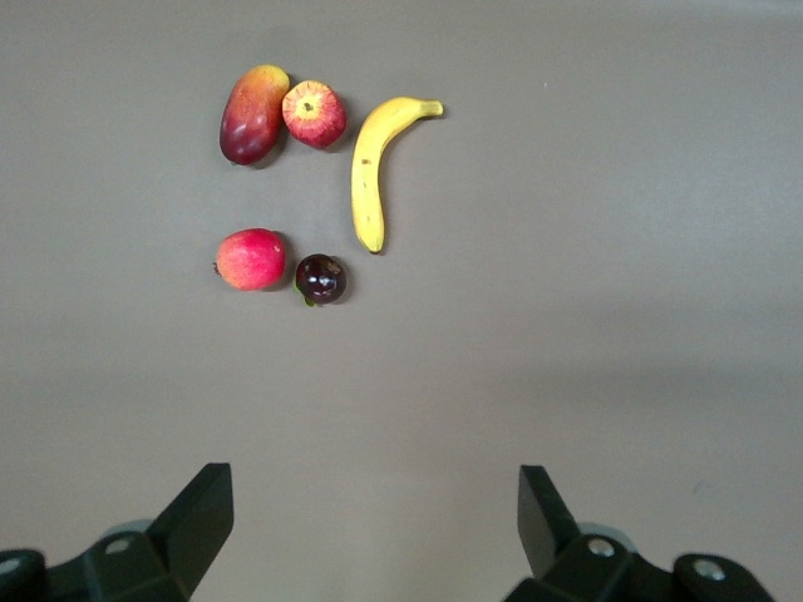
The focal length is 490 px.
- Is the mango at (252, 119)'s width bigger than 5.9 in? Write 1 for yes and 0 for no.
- 0
